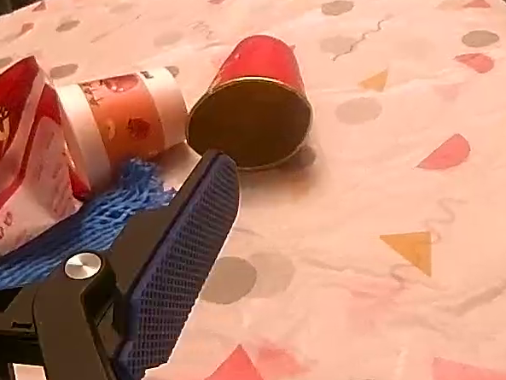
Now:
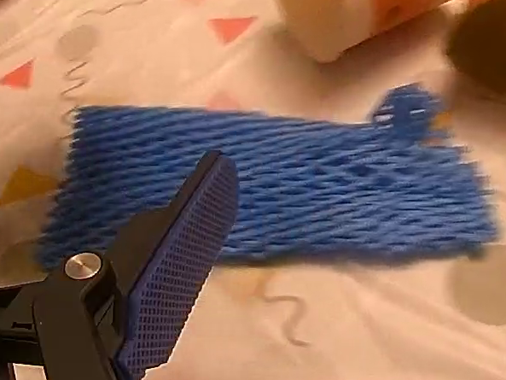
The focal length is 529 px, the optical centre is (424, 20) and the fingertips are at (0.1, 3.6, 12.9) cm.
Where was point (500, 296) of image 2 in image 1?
[226, 287]
